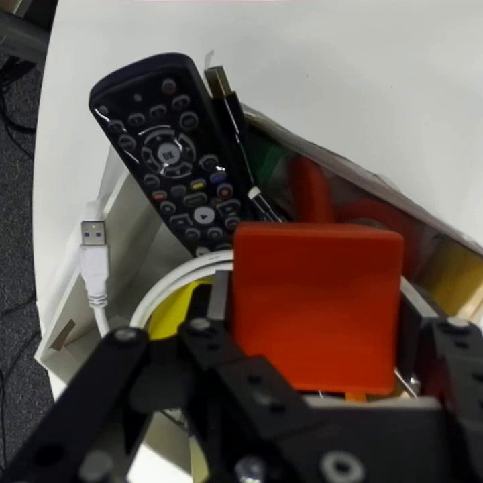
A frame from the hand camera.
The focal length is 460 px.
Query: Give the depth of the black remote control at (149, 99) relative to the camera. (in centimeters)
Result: around 19.2 cm
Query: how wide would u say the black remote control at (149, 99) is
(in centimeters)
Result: around 4.5 cm
